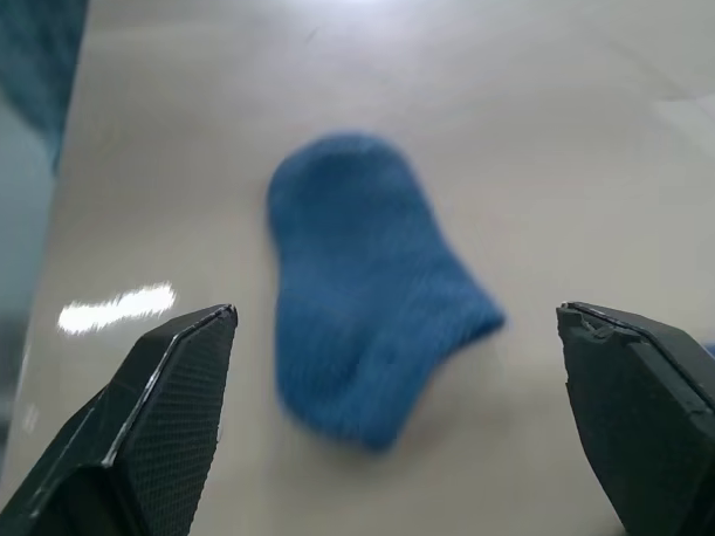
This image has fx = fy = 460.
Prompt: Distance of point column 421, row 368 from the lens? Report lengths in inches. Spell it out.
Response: Six inches.

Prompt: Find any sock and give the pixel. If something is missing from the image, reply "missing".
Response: column 365, row 282

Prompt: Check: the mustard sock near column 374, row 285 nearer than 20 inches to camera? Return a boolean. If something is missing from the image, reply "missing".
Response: missing

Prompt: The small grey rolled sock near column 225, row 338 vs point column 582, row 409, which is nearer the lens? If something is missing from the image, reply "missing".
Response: missing

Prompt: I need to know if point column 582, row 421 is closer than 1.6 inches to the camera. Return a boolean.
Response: False

